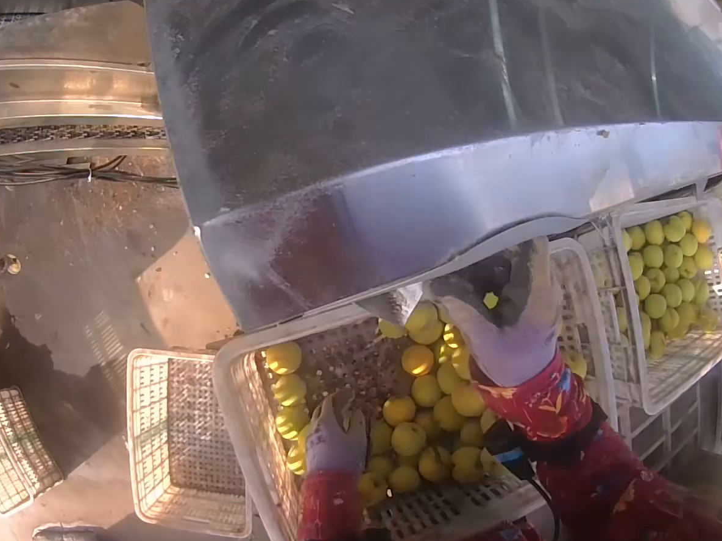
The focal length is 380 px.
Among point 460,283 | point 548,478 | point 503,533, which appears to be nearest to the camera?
point 460,283

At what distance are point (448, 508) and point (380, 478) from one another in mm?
133

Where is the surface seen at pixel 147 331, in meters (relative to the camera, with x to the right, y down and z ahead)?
(-0.830, 0.217, 1.274)

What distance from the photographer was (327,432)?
38.0cm

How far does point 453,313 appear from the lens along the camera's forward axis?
24.4 cm

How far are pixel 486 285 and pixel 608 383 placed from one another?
364 millimetres

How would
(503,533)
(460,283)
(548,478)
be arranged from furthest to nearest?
(503,533)
(548,478)
(460,283)

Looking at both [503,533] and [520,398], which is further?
[503,533]

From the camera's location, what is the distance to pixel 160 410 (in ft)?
3.374

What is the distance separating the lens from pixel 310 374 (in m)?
0.633

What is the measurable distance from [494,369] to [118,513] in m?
1.843

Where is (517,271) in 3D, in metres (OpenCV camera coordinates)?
(0.101, -0.001, 0.226)

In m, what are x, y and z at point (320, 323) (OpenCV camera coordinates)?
(-0.043, 0.057, 0.393)

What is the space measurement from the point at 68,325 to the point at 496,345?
1747mm

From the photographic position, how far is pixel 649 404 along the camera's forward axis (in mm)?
462

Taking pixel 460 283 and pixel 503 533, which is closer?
pixel 460 283

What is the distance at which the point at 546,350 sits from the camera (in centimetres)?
23.5

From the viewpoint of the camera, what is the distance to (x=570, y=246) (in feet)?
1.579

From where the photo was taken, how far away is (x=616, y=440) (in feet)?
0.841

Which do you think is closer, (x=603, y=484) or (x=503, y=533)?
(x=603, y=484)

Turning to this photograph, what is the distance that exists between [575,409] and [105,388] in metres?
1.645

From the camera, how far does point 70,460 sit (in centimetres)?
122.0

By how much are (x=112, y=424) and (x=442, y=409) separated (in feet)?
4.650
